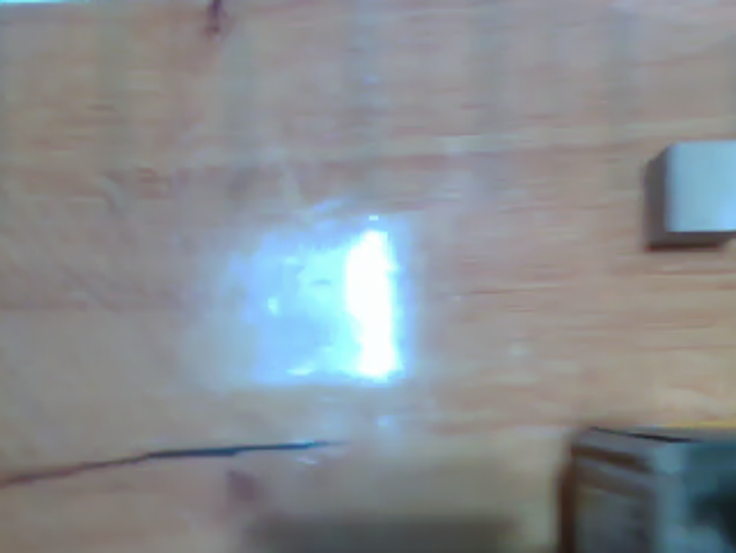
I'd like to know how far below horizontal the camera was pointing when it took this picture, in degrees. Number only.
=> 83
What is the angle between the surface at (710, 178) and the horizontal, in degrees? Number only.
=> 0
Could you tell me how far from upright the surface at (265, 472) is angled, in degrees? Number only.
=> 90
